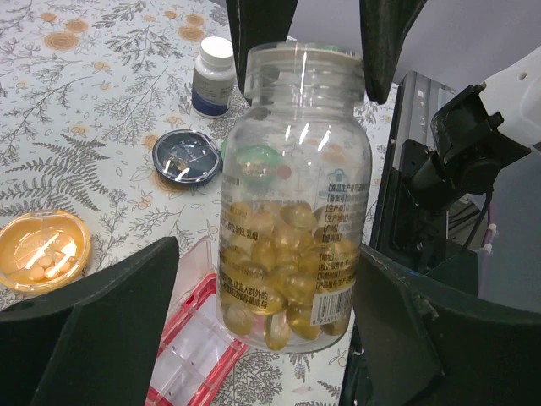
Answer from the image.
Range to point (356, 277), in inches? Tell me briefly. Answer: The distance from the camera to point (356, 277) is 4.8 inches.
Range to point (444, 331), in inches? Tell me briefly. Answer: The distance from the camera to point (444, 331) is 2.6 inches.
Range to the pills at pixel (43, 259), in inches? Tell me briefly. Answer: The distance from the camera to the pills at pixel (43, 259) is 11.0 inches.
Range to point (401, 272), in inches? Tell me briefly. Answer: The distance from the camera to point (401, 272) is 4.0 inches.
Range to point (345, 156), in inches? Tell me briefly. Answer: The distance from the camera to point (345, 156) is 3.8 inches.
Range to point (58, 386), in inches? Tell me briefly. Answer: The distance from the camera to point (58, 386) is 2.6 inches.
